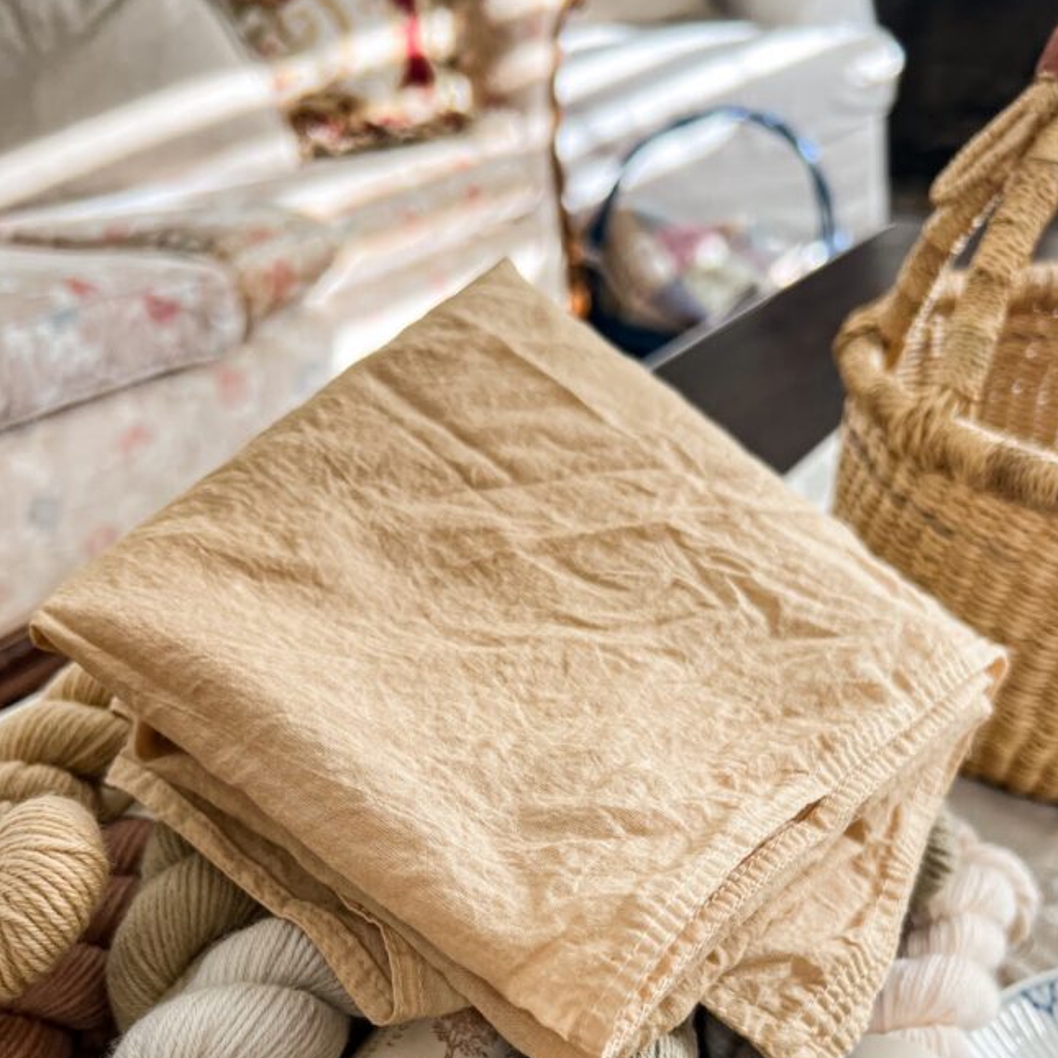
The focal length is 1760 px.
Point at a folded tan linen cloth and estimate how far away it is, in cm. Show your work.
Pixel: (538, 697)
Edges: (148, 524), (914, 873)
Span in the image = sqrt((914 - 148)^2 + (873 - 524)^2) = 842 px
Real span ≈ 22.6 cm
Depth = focal length * real span / span in the image = 1760 * 22.6 / 842 = 47.2 cm
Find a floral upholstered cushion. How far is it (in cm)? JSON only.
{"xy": [196, 228], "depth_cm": 134.5}
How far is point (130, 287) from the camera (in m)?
1.227
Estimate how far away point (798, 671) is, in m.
0.484
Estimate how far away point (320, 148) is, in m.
1.750
